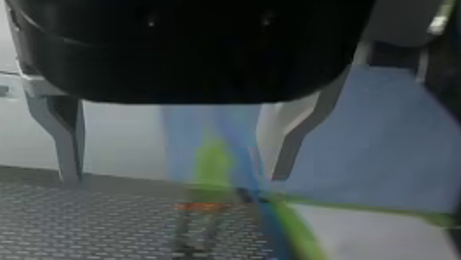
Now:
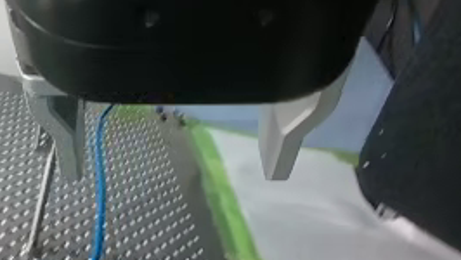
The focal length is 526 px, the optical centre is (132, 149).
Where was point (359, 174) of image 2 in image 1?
[456, 236]
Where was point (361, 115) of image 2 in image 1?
[440, 171]
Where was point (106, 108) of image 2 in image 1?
[190, 196]
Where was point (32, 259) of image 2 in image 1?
out of view
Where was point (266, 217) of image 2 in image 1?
out of view
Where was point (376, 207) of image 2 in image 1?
out of view
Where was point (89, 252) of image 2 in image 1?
out of view
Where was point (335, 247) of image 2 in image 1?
out of view
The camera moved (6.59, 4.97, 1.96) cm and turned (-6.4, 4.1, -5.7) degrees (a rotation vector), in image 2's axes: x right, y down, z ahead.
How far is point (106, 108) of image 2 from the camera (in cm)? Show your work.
Match in image 1: (190, 196)
Lens distortion: small
With the camera's turn undone = (190, 196) rotated by (6.4, -4.1, 5.7) degrees = (150, 141)
Parallax in x = 150 - 106 = 44 px
Pixels from centre = 150 - 132 = 18 px
Depth = (focal length * move right - pixels from centre * move ahead) / parallax = (526 * 6.59 - 18 * 1.96) / 44 = (3466.34 - 35.28) / 44 = 3431.06 / 44 = 78.0 cm
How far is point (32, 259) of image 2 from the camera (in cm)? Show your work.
Match in image 1: out of view, so can't triangulate
Depth by eye ≈ 46.2 cm
